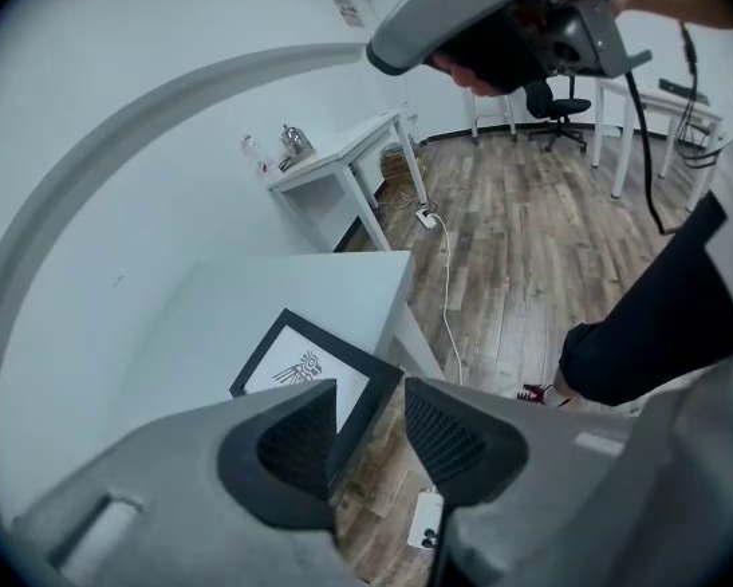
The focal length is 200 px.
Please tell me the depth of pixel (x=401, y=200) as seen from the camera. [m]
1.724 m

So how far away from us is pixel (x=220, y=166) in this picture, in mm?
787 mm

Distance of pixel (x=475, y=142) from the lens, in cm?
195.6 cm

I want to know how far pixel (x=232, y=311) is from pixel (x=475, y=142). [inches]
117.7 in

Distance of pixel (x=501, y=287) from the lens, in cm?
89.7 cm

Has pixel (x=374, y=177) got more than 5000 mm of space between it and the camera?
nope

